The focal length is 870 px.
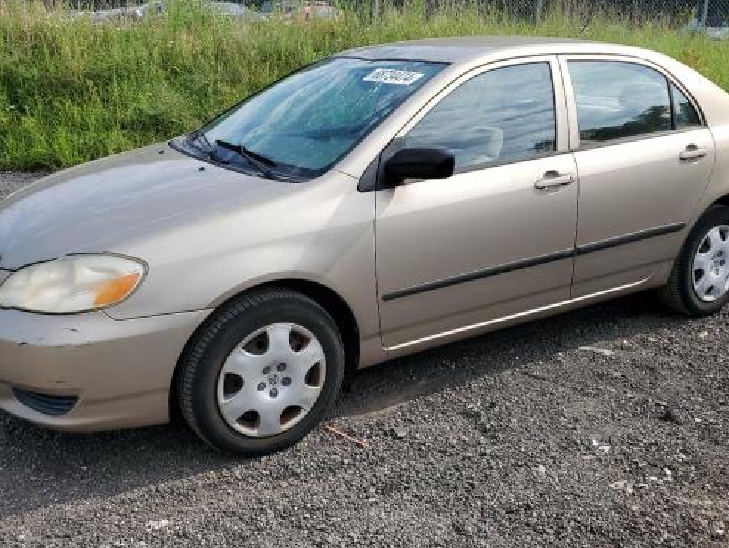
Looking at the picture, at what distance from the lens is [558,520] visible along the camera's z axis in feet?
10.1

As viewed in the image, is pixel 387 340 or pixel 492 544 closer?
pixel 492 544

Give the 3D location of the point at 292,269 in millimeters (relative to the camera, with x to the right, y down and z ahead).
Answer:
(-277, -18, 3368)

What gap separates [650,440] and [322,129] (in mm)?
1958

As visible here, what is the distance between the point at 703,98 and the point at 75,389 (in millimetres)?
3597

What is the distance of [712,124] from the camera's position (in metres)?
4.73

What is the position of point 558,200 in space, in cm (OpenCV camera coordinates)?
(91, -35, 407)

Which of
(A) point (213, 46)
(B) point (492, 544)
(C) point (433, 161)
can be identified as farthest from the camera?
(A) point (213, 46)

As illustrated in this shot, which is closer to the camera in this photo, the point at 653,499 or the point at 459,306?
the point at 653,499

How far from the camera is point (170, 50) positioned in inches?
384

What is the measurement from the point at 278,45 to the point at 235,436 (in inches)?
296

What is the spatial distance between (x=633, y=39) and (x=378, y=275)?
32.3 ft

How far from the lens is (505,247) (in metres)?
3.94

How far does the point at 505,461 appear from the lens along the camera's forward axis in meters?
3.44

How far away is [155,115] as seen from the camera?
9.00 m

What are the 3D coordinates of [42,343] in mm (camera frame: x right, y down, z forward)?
(-1136, 244, 3090)

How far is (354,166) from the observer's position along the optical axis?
11.8ft

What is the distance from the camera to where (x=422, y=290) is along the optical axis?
3.75m

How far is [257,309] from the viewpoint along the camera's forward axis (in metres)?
3.31

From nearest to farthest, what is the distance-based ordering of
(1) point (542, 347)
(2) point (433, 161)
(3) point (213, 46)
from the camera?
(2) point (433, 161) < (1) point (542, 347) < (3) point (213, 46)

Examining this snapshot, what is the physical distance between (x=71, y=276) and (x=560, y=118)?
237cm

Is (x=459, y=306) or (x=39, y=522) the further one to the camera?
(x=459, y=306)

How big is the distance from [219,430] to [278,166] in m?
1.17
